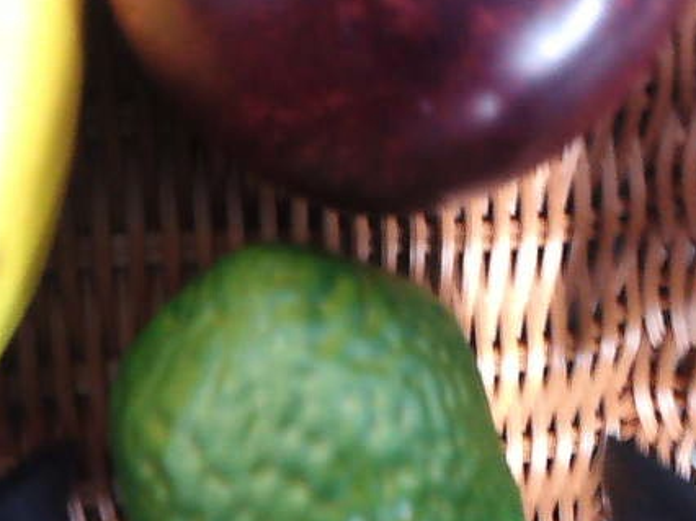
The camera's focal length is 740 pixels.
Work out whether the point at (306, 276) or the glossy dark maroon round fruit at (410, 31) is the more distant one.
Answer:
point at (306, 276)
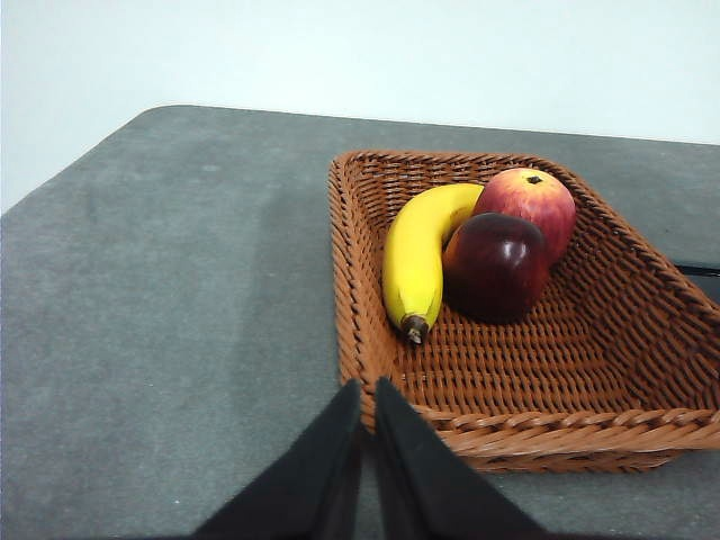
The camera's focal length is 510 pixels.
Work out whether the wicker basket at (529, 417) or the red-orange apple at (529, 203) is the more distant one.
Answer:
red-orange apple
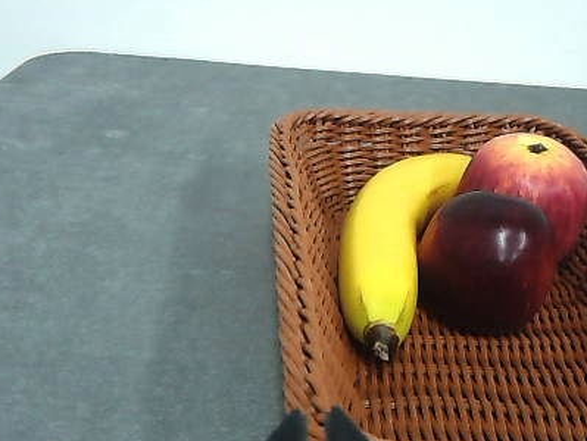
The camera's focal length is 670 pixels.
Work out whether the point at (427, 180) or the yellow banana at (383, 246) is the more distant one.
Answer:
point at (427, 180)
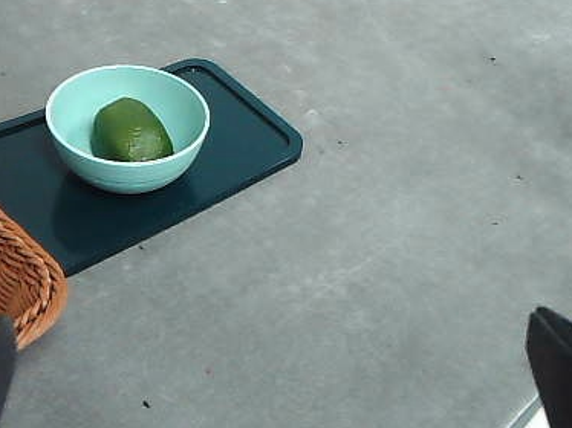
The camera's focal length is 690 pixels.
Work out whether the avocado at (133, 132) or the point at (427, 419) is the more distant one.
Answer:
avocado at (133, 132)
